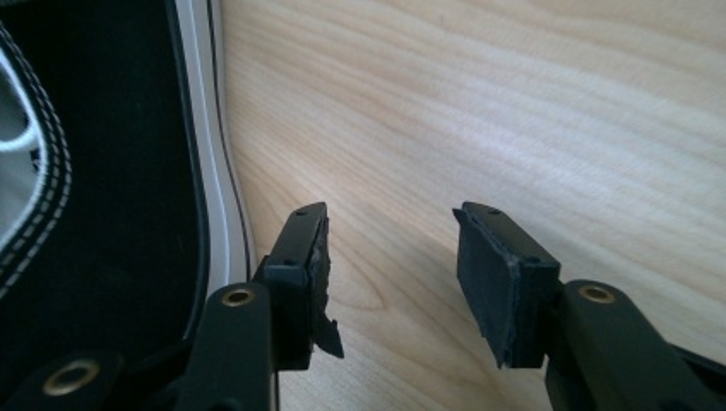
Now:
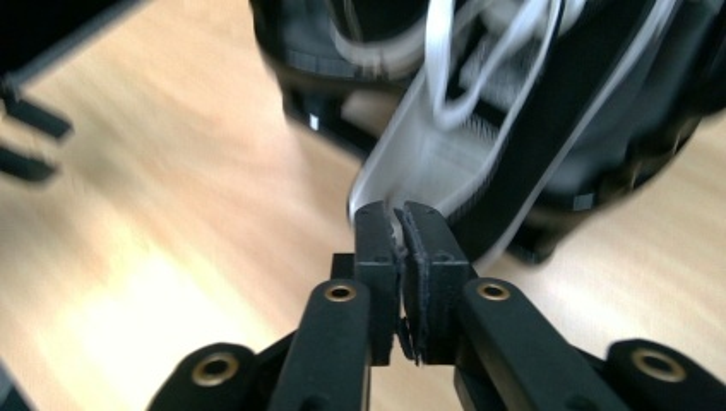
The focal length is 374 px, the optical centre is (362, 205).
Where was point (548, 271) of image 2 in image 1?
out of view
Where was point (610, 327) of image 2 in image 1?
out of view
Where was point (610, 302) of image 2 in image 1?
out of view
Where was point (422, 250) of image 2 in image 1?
on the gripper
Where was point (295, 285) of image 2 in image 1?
out of view
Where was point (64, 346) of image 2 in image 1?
out of view
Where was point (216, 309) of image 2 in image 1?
out of view
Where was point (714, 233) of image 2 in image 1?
out of view
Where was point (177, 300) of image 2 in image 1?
out of view
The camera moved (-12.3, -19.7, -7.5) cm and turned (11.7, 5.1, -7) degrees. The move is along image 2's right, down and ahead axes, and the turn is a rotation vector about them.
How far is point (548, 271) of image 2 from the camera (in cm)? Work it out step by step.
Same point in image 1: out of view, so can't triangulate
Depth by eye ≈ 28.4 cm
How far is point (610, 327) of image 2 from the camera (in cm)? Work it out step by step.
Same point in image 1: out of view, so can't triangulate
Depth by eye ≈ 26.3 cm
